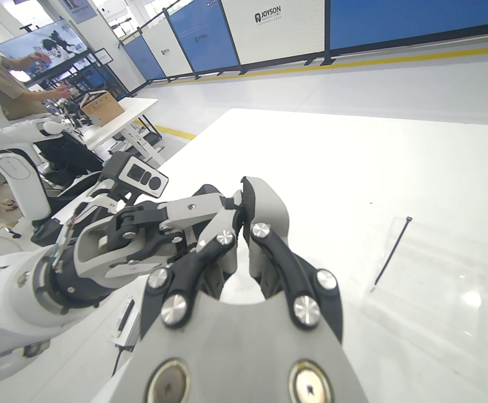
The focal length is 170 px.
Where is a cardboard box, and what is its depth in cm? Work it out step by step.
Location: (100, 107)
Edges: (88, 116), (112, 96)
Apparent span = sqrt((112 - 88)^2 + (116 - 96)^2) = 31 px
Real span: about 23.9 cm
Depth = focal length * real span / apparent span = 170 * 23.9 / 31 = 131.1 cm
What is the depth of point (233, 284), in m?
0.264
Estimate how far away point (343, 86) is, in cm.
163.1
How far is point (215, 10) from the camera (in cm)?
234.3
